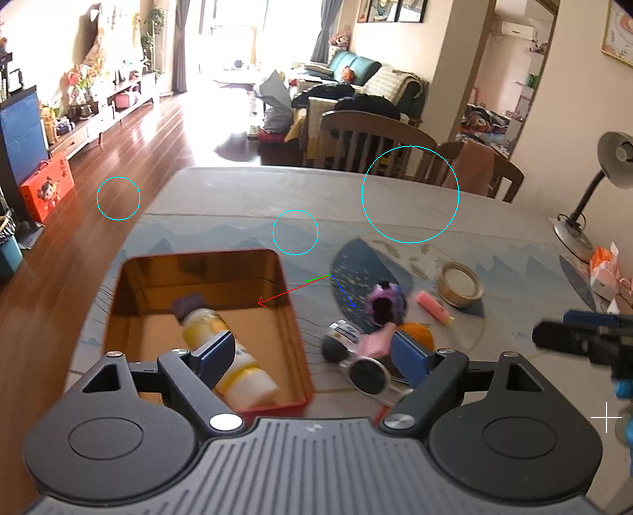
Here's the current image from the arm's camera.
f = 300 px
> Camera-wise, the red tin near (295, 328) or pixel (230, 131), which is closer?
the red tin near (295, 328)
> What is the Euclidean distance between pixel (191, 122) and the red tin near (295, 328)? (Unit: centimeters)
334 centimetres
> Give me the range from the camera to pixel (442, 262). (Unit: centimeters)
46 centimetres
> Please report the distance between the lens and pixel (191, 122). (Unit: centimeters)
285 centimetres
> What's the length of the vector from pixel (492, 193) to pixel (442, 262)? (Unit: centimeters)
89 centimetres
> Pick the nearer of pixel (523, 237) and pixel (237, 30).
pixel (523, 237)
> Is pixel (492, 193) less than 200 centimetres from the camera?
yes
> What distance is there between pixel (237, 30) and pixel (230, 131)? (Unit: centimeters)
231 centimetres
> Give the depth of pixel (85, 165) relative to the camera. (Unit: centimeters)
197 centimetres
